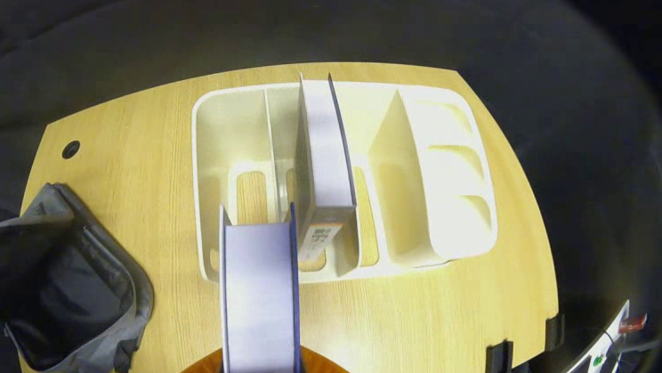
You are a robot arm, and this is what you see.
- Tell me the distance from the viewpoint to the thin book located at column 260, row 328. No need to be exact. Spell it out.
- Five inches.
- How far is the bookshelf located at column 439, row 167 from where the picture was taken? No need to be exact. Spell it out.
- Thirteen inches.
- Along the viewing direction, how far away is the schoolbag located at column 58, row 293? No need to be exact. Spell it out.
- Eleven inches.
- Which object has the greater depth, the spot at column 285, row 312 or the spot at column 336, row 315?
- The spot at column 336, row 315.
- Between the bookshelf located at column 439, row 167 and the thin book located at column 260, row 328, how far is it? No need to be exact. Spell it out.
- Eleven inches.
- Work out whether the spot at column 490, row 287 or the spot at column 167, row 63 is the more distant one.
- The spot at column 167, row 63.
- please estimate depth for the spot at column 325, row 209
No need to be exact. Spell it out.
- Eight inches.
